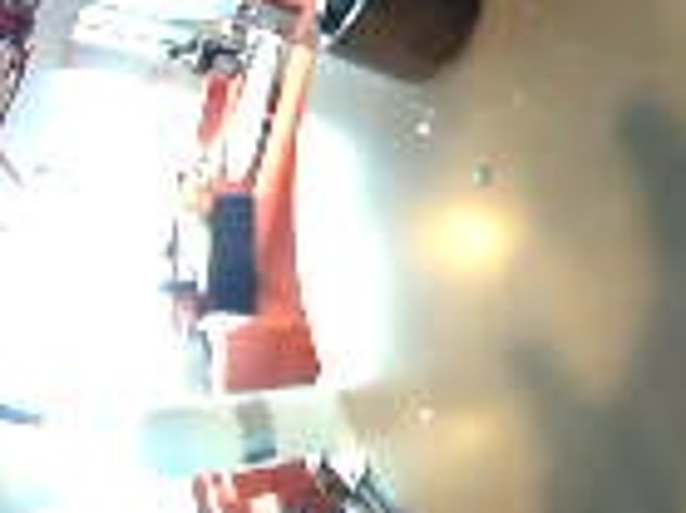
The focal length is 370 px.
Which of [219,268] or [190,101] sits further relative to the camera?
[190,101]

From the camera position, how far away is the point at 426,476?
0.882ft

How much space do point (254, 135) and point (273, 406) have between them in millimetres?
1845

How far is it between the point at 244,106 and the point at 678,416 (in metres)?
2.644

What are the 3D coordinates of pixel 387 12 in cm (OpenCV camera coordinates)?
(2.0, -16.4, 22.2)

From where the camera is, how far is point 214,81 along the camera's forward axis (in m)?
3.422

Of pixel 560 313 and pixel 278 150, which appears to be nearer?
pixel 560 313

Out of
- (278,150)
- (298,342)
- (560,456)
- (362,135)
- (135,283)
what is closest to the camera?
(560,456)

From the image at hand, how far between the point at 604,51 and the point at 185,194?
1303 millimetres

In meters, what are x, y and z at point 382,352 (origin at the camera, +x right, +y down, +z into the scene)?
(0.032, 0.085, 0.325)

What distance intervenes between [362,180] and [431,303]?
159mm

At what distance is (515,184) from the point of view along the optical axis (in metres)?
0.203

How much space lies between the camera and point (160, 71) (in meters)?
4.318

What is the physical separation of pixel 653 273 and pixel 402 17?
8.97 inches

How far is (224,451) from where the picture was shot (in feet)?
1.383

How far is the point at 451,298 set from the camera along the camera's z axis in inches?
9.80

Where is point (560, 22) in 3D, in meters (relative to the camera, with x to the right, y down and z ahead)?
(0.123, -0.148, 0.174)

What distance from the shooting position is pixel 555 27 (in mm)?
178

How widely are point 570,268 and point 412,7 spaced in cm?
20.4

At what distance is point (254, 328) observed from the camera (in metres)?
1.530

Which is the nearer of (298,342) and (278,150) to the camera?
(278,150)

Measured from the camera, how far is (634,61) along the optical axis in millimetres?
134

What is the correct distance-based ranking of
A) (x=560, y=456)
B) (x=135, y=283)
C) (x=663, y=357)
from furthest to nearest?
1. (x=135, y=283)
2. (x=560, y=456)
3. (x=663, y=357)
